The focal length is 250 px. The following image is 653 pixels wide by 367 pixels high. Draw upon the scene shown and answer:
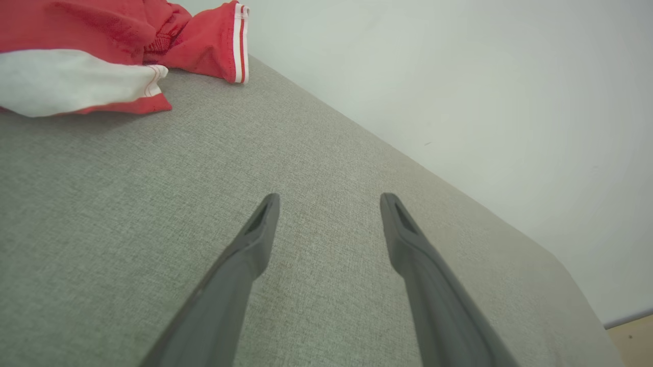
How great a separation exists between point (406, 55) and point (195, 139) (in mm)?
474

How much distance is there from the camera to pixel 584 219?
68.5 centimetres

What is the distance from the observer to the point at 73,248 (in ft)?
0.422

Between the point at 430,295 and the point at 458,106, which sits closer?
the point at 430,295

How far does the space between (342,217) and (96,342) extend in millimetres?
185

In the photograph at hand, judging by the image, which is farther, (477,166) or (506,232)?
(477,166)

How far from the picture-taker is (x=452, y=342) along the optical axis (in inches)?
2.22

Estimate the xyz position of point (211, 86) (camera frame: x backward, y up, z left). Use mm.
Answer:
(-269, 117, 126)

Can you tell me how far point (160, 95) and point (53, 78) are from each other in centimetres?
8.1

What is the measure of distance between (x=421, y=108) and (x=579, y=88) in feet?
1.079

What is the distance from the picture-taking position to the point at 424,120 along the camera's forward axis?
0.585 metres

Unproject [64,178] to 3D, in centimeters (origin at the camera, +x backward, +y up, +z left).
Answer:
(-14.5, 1.0, 16.1)

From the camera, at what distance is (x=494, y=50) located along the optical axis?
1.583ft

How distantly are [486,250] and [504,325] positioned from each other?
0.116 meters

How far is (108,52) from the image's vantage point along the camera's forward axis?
17.5 cm

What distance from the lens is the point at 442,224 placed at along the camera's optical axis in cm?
33.5

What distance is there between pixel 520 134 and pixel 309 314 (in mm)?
658

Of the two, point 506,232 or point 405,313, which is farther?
point 506,232

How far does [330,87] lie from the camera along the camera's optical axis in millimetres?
565

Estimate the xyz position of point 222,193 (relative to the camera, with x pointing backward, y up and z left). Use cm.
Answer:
(-19.2, 0.0, 8.1)

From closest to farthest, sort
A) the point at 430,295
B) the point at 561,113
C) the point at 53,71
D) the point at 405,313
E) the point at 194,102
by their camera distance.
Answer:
1. the point at 430,295
2. the point at 53,71
3. the point at 405,313
4. the point at 194,102
5. the point at 561,113

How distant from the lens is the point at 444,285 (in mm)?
67

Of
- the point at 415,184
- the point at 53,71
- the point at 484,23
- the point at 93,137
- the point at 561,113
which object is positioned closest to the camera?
the point at 53,71
